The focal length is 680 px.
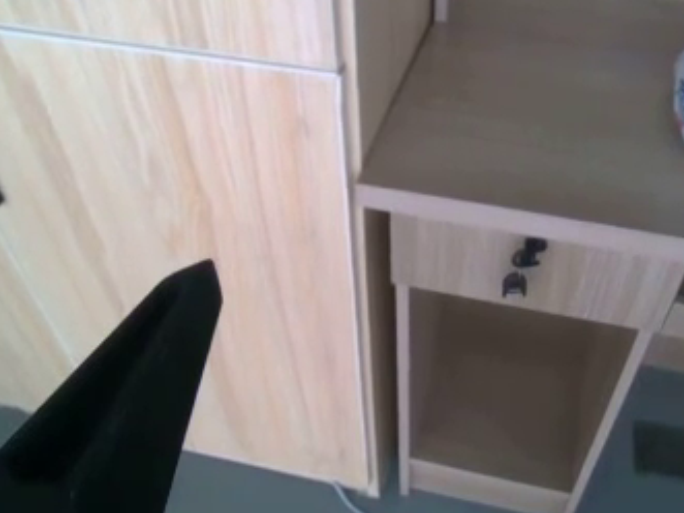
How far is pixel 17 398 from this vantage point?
1.157 meters

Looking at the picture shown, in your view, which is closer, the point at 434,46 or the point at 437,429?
the point at 434,46

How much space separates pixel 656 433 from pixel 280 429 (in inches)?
25.29

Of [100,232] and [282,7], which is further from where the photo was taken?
[100,232]

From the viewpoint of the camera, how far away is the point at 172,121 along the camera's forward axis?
2.065 ft

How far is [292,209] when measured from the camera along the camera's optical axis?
2.175ft

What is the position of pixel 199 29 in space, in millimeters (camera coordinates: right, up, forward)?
(-107, 173, 559)

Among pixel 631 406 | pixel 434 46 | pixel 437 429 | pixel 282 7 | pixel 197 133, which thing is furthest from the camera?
pixel 631 406

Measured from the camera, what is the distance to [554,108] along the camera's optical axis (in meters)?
0.682

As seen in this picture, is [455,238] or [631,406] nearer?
[455,238]

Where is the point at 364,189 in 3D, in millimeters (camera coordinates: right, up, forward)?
(23, 58, 619)

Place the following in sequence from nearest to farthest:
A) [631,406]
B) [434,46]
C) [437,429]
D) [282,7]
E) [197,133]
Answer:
[282,7] < [197,133] < [434,46] < [437,429] < [631,406]

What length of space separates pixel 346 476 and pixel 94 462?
98.3 cm

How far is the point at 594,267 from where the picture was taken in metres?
0.606

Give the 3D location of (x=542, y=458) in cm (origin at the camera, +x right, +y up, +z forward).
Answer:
(30.6, -30.7, 98.7)

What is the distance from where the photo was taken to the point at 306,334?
792 mm

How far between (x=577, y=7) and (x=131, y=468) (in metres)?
0.848

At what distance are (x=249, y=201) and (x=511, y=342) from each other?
0.617 m

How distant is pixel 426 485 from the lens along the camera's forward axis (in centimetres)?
106.4

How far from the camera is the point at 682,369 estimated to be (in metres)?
1.177

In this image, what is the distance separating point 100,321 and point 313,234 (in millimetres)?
373

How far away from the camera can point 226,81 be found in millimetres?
584

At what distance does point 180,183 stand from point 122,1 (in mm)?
174
